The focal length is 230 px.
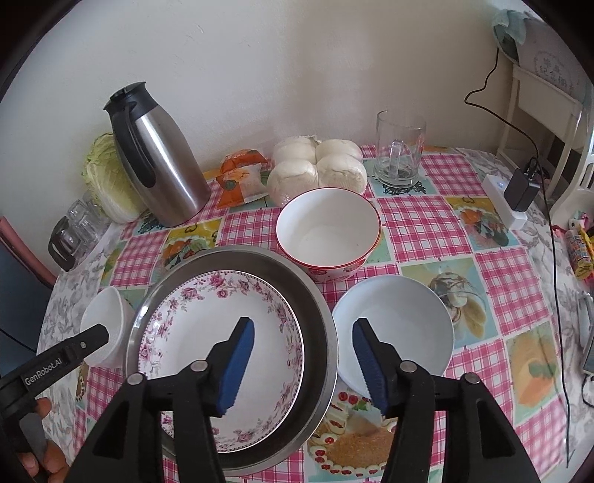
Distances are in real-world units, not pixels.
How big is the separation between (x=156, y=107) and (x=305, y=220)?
30.6cm

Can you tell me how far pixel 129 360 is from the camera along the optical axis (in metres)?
0.18

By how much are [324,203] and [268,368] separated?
200mm

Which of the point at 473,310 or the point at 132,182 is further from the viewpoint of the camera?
the point at 132,182

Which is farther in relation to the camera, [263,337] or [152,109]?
[152,109]

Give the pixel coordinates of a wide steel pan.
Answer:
(316,301)

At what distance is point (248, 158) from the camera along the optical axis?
1.284 ft

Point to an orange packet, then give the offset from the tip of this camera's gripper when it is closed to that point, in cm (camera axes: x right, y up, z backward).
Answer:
[241,175], offset (-10.0, 18.1, -22.3)

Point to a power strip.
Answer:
(502, 203)

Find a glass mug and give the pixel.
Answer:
[399,149]

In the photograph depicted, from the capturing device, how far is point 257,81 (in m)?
0.34

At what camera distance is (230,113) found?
0.40 metres

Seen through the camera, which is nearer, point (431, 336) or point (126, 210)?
point (431, 336)

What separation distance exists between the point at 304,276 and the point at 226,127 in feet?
1.36

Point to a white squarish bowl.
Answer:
[108, 320]

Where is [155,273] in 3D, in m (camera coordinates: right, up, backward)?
(-0.236, -0.018, -0.316)

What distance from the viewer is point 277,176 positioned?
0.30 meters

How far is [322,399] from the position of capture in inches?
5.67

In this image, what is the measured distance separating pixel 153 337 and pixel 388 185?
1.338 feet

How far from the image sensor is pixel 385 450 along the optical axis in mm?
153

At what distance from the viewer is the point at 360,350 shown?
9.6 cm

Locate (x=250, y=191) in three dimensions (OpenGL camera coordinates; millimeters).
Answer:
(-81, 112, -349)

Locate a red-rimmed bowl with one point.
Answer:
[329, 234]
